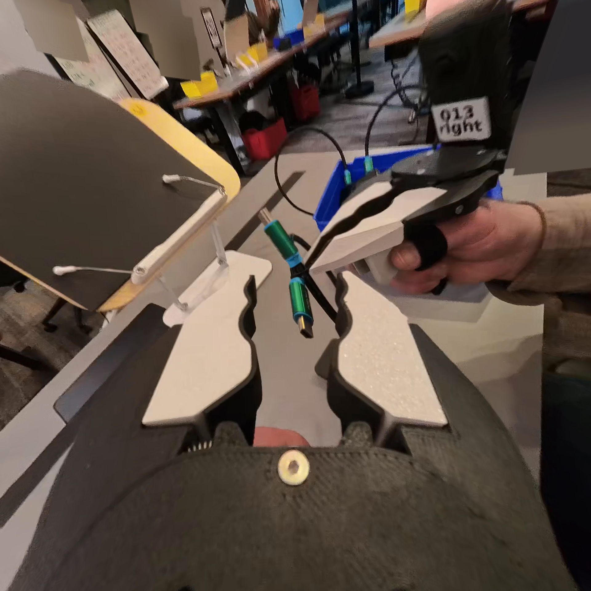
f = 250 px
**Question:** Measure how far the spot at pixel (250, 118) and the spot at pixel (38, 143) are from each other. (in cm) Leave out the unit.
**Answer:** 279.0

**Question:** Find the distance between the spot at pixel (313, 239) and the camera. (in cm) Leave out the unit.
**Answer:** 56.0

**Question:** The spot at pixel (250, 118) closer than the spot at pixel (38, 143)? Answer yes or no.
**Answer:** No

